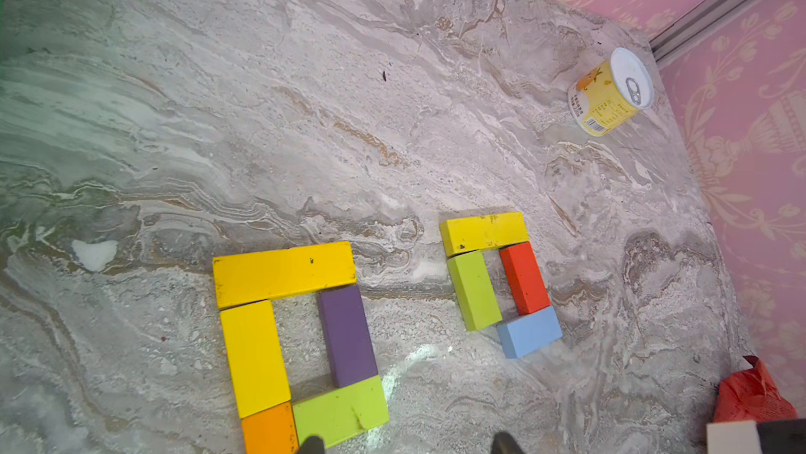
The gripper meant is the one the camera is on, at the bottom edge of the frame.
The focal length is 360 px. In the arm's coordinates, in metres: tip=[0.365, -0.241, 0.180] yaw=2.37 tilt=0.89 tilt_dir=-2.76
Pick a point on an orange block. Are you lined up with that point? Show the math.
Orange block: pixel (269, 427)
Going straight down, the gripper lands at: (299, 407)
Error right in the picture ≈ -0.016 m
Error up in the picture ≈ -0.010 m
Picture right, in the arm's axes = (cos(yaw), sin(yaw)) = (cos(2.37), sin(2.37)) = (-0.717, 0.697)
Picture up, in the arm's axes = (-sin(yaw), cos(yaw)) = (-0.697, -0.717)
Move = error right × picture right + error up × picture up = -0.016 × (-0.717, 0.697) + (-0.010) × (-0.697, -0.717) = (0.018, -0.004) m
New position = tip + move = (0.365, -0.241) + (0.018, -0.004) = (0.383, -0.245) m
Distance to move = √(0.018² + (-0.004)²) = 0.018 m
Lined up (within 0.02 m)? 0.018 < 0.02, so yes
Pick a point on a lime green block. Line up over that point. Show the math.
Lime green block: pixel (347, 411)
Going straight down, the gripper lands at: (299, 407)
Error right in the picture ≈ 0.031 m
Error up in the picture ≈ -0.003 m
Picture right, in the arm's axes = (cos(yaw), sin(yaw)) = (cos(2.37), sin(2.37)) = (-0.717, 0.697)
Picture up, in the arm's axes = (-sin(yaw), cos(yaw)) = (-0.697, -0.717)
Move = error right × picture right + error up × picture up = 0.031 × (-0.717, 0.697) + (-0.003) × (-0.697, -0.717) = (-0.020, 0.024) m
New position = tip + move = (0.365, -0.241) + (-0.020, 0.024) = (0.345, -0.217) m
Distance to move = √((-0.020)² + 0.024²) = 0.031 m
Lined up to begin with (within 0.02 m)? 0.031 ≥ 0.02, so no
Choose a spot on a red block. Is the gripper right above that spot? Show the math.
Red block: pixel (518, 256)
Going straight down, the gripper lands at: (299, 407)
Error right in the picture ≈ 0.187 m
Error up in the picture ≈ 0.116 m
Picture right, in the arm's axes = (cos(yaw), sin(yaw)) = (cos(2.37), sin(2.37)) = (-0.717, 0.697)
Picture up, in the arm's axes = (-sin(yaw), cos(yaw)) = (-0.697, -0.717)
Move = error right × picture right + error up × picture up = 0.187 × (-0.717, 0.697) + 0.116 × (-0.697, -0.717) = (-0.215, 0.047) m
New position = tip + move = (0.365, -0.241) + (-0.215, 0.047) = (0.150, -0.194) m
Distance to move = √((-0.215)² + 0.047²) = 0.220 m
Lined up (within 0.02 m)? 0.220 ≥ 0.02, so no
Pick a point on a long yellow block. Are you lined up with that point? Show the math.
Long yellow block: pixel (304, 269)
Going straight down, the gripper lands at: (299, 407)
Error right in the picture ≈ -0.005 m
Error up in the picture ≈ 0.082 m
Picture right, in the arm's axes = (cos(yaw), sin(yaw)) = (cos(2.37), sin(2.37)) = (-0.717, 0.697)
Picture up, in the arm's axes = (-sin(yaw), cos(yaw)) = (-0.697, -0.717)
Move = error right × picture right + error up × picture up = -0.005 × (-0.717, 0.697) + 0.082 × (-0.697, -0.717) = (-0.054, -0.062) m
New position = tip + move = (0.365, -0.241) + (-0.054, -0.062) = (0.311, -0.303) m
Distance to move = √((-0.054)² + (-0.062)²) = 0.082 m
Lined up (within 0.02 m)? 0.082 ≥ 0.02, so no
